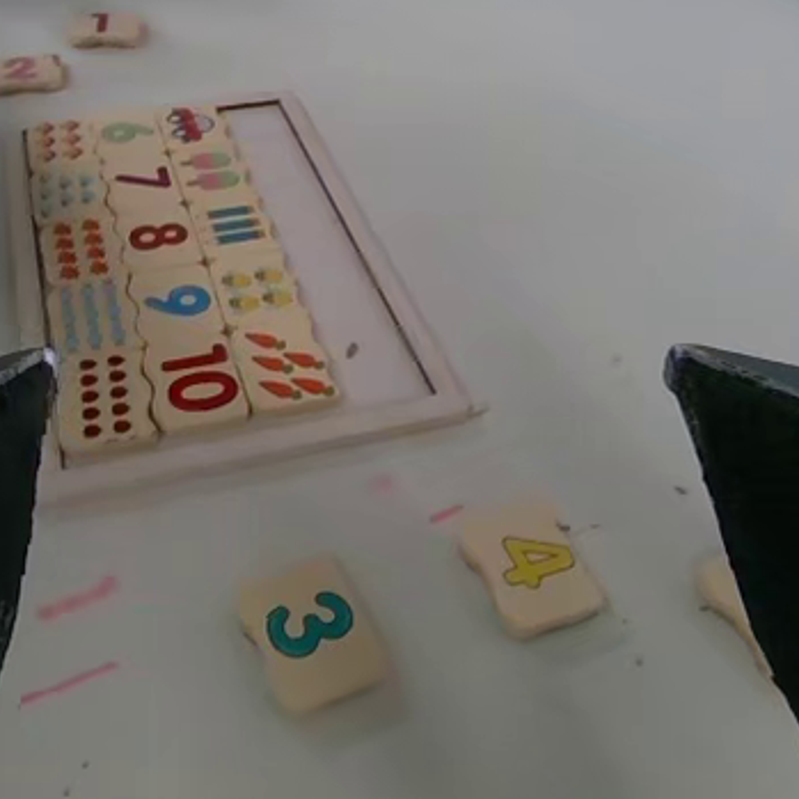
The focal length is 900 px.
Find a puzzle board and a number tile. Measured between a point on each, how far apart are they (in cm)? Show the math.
Puzzle board: pixel (280, 223), depth: about 33.5 cm
Number tile: pixel (305, 616), depth: about 22.0 cm
Difference in the image plane: about 10.9 cm
Depth difference = 33.5 - 22.0 = 11.5 cm
Distance = sqrt(difference in the image plane^2 + depth difference^2) = sqrt(10.9^2 + 11.5^2) = 15.8 cm
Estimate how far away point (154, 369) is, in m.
0.277
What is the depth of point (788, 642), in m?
0.079
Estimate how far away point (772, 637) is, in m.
0.082
